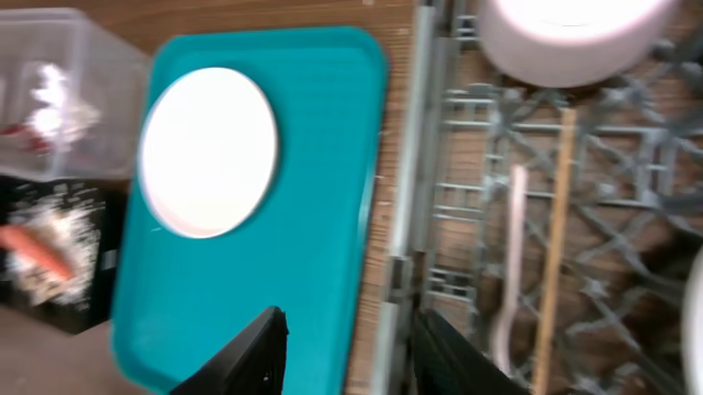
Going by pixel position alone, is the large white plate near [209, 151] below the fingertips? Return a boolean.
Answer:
False.
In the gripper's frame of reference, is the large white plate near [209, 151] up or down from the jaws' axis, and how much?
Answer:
Go 5.1 centimetres down.
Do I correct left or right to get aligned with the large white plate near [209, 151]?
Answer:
The answer is left.
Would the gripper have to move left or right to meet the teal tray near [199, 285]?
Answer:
Confirmed: left.
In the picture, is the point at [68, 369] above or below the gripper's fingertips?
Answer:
In the picture, the point at [68, 369] is below the gripper's fingertips.
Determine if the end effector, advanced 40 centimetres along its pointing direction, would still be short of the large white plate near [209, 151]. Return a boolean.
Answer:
false
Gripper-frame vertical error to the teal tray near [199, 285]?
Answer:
Shift 18.8 centimetres down.
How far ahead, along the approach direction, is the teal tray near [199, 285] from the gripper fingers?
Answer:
25.1 centimetres ahead.
